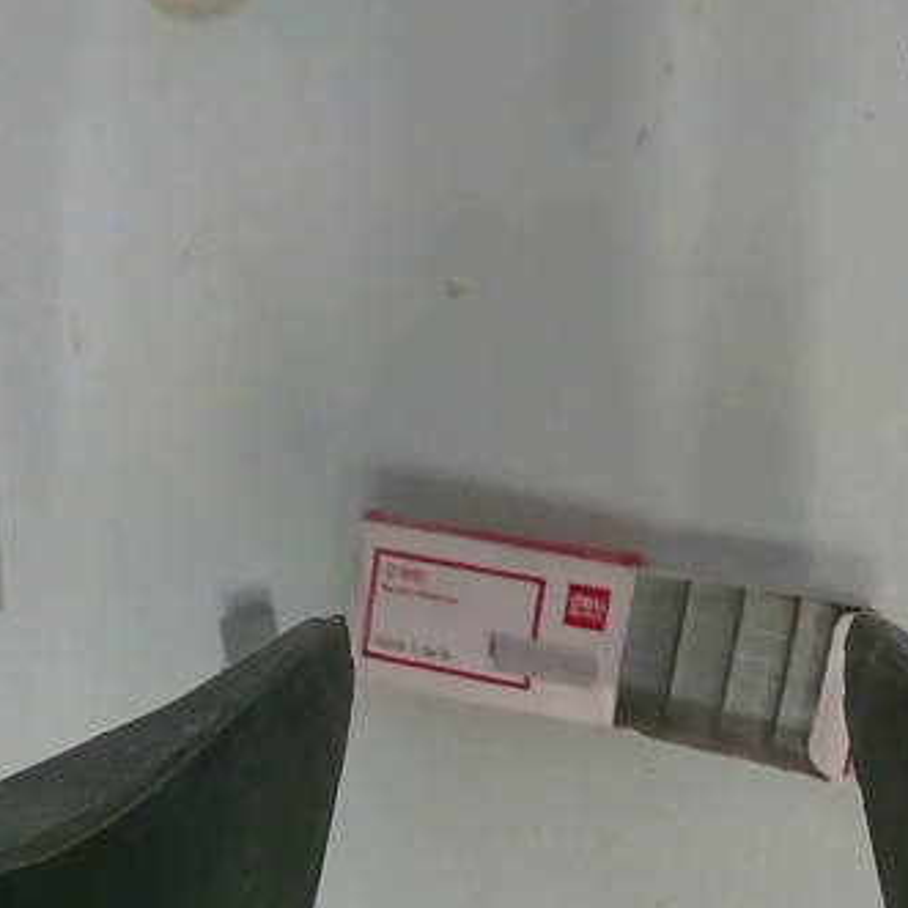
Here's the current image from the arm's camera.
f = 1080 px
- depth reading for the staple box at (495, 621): 9.7 inches
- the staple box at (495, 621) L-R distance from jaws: left: 0.9 inches
